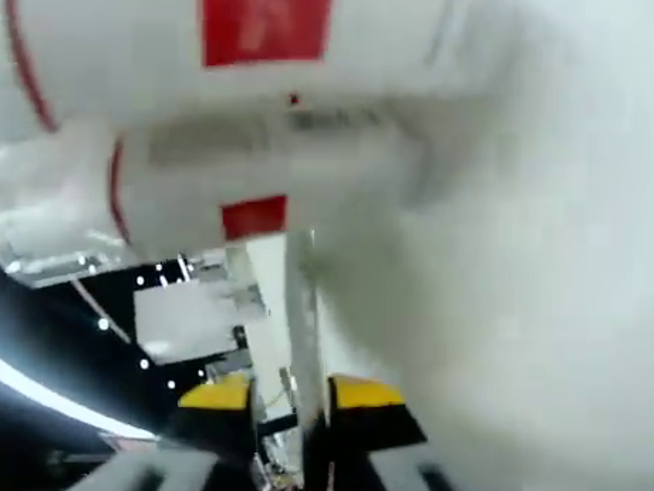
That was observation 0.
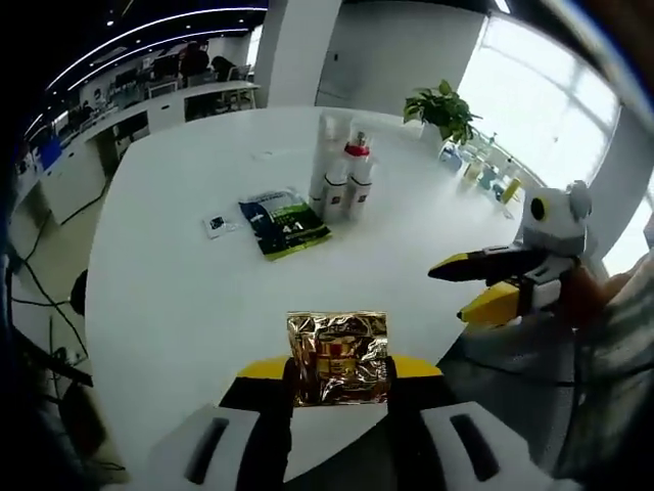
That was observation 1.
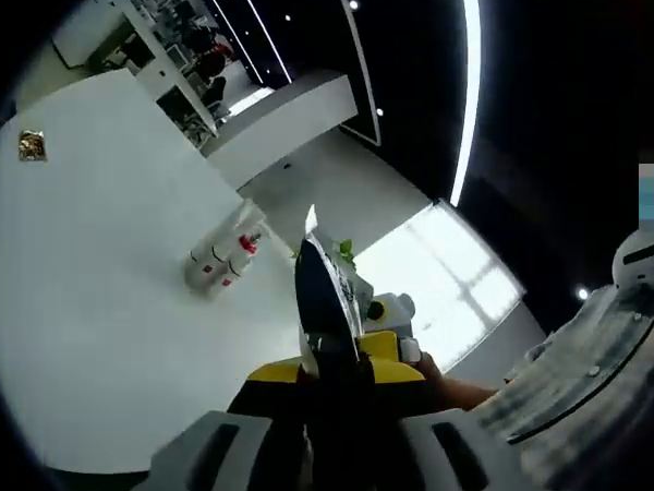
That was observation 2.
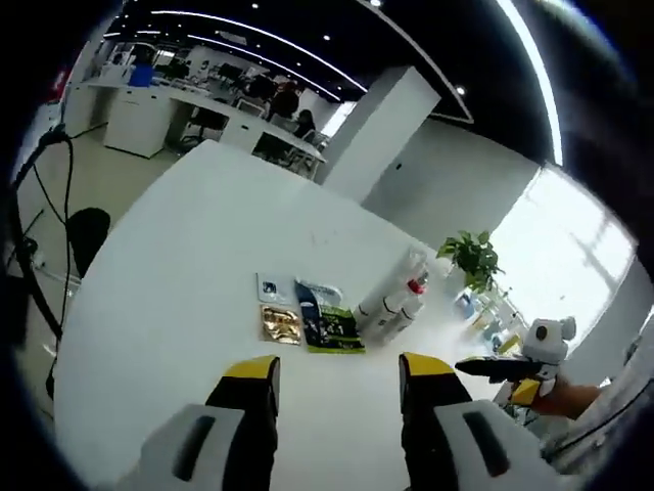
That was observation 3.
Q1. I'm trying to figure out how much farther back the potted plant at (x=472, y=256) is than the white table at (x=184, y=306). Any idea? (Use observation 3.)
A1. Approximately 74 cm

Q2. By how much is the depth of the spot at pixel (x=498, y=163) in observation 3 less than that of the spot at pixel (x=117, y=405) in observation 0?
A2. 71 cm

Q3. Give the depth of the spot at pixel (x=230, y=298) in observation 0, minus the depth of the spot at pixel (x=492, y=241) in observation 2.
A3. 169 cm

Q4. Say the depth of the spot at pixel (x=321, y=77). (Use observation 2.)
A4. Approximately 248 cm

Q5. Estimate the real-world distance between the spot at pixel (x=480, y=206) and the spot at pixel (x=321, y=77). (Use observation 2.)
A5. Approximately 263 cm

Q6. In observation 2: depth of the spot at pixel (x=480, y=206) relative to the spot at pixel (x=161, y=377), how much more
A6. Approximately 218 cm

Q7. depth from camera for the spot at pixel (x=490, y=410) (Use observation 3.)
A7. Approximately 5 cm

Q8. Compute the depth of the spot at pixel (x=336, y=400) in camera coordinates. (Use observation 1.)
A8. Approximately 9 cm

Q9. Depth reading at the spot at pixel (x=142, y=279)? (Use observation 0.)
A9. Approximately 471 cm

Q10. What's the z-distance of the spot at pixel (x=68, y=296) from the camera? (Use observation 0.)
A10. Approximately 255 cm

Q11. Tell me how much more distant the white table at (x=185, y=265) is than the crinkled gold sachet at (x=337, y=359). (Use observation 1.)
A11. Approximately 14 cm

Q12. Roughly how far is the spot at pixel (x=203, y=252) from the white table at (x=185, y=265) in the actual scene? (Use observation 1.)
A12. Approximately 4 cm

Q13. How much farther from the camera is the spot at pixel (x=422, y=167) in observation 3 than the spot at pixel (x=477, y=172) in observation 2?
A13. 95 cm

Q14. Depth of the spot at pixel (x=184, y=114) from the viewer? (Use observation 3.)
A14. Approximately 174 cm

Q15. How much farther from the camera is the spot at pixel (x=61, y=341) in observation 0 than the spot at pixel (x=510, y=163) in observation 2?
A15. 61 cm

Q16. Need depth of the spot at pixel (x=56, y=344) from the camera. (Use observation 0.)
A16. Approximately 207 cm

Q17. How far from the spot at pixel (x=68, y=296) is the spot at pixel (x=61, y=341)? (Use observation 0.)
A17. Approximately 60 cm

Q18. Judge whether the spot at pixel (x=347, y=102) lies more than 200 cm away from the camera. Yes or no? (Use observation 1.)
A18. Yes

